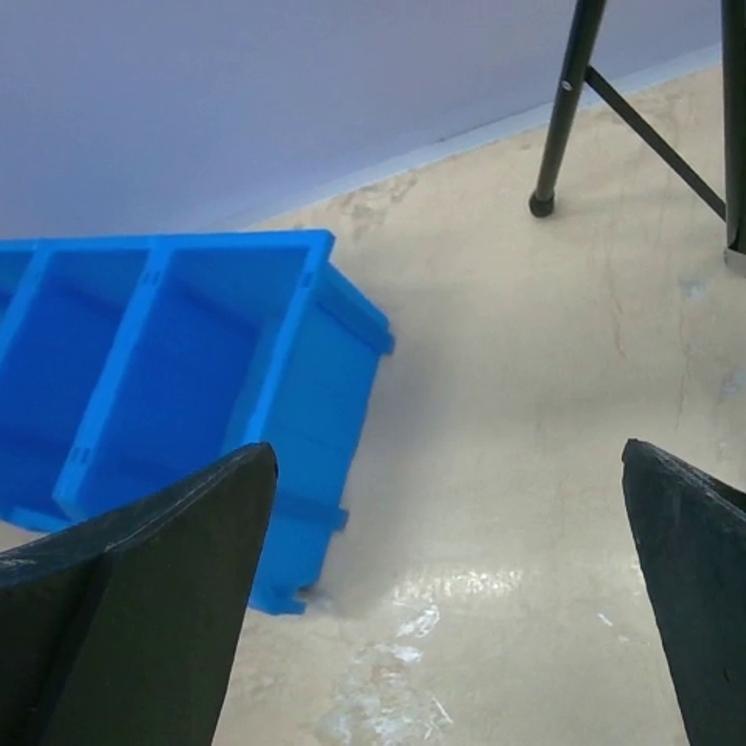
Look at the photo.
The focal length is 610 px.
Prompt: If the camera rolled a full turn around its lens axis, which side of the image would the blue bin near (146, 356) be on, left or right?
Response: left

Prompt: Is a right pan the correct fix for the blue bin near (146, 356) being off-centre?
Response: no

